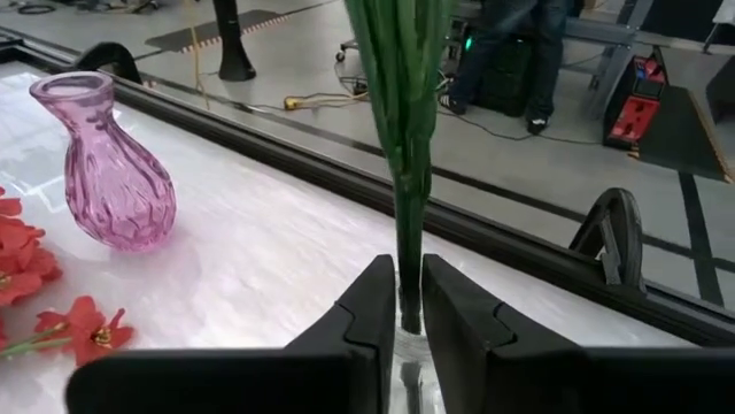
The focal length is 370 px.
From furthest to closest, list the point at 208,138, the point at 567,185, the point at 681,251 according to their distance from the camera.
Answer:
the point at 567,185, the point at 681,251, the point at 208,138

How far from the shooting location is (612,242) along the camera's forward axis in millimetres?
249

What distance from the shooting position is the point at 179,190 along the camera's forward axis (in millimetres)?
307

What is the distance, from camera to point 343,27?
3.69 metres

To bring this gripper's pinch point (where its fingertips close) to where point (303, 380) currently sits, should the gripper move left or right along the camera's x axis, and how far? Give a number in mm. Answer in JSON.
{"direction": "left", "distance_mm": 17}

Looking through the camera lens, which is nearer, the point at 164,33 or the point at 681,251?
the point at 681,251

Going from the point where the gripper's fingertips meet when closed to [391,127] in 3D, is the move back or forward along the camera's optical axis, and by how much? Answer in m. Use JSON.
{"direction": "back", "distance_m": 0.030}

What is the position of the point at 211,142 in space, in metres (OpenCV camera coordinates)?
(-0.161, -0.067, 0.369)

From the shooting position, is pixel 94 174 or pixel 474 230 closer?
pixel 94 174

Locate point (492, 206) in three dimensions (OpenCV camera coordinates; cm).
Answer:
(53.7, -1.3, 166.1)

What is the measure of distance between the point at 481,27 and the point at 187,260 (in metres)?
2.39

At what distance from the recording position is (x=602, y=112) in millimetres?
2392

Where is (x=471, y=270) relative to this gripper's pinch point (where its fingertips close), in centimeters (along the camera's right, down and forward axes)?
(5.9, 2.4, 14.9)

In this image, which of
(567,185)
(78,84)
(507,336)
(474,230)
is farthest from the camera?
(567,185)

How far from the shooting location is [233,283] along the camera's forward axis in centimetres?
23.8

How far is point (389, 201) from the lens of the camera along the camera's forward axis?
0.984ft

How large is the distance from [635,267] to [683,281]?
153.9 cm

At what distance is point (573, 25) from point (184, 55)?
2.76 meters

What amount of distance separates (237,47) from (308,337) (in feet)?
9.29

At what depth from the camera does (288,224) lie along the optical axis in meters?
0.28

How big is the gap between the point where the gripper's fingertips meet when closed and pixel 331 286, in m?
0.14

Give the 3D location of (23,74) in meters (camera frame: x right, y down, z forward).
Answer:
(-0.444, -0.171, 0.465)

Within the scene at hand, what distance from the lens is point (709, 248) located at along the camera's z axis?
4.953ft

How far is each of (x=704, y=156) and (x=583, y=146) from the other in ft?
2.23

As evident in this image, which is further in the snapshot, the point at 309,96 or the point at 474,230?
the point at 309,96

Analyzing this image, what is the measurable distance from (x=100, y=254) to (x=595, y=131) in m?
2.59

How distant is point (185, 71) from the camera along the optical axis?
262.3cm
